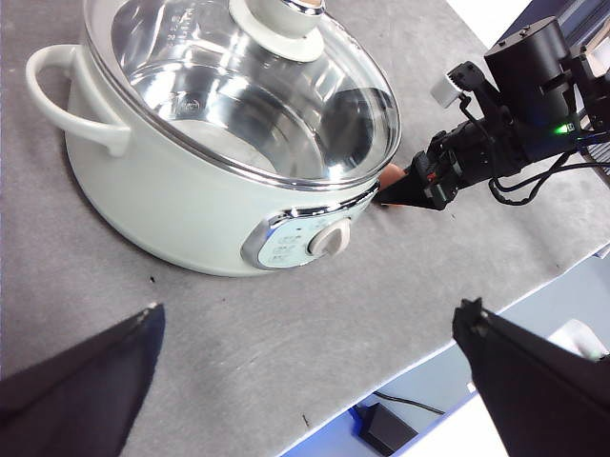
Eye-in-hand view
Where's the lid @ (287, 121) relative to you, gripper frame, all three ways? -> left 1.0 inches, up 0.9 inches, forward 12.6 inches
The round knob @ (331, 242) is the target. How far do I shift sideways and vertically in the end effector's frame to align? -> right 0.6 inches, down 2.0 inches
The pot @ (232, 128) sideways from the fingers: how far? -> left 3.2 inches
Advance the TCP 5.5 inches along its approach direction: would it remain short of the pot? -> yes
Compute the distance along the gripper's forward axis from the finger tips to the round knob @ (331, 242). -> 7.3 inches
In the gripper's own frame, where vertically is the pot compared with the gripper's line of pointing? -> up 0.6 inches
